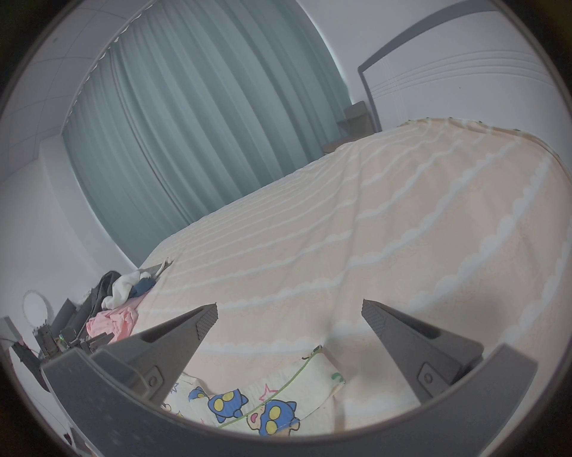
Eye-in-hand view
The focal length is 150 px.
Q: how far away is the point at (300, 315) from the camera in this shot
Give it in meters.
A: 0.178 m.
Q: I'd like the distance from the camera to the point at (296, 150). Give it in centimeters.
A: 113.0 cm.
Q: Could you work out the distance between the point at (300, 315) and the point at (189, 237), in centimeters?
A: 86.2 cm.
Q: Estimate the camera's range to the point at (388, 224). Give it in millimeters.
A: 194 mm.
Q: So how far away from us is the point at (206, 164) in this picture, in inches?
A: 44.7 in.
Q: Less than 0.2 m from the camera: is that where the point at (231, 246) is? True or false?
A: False.
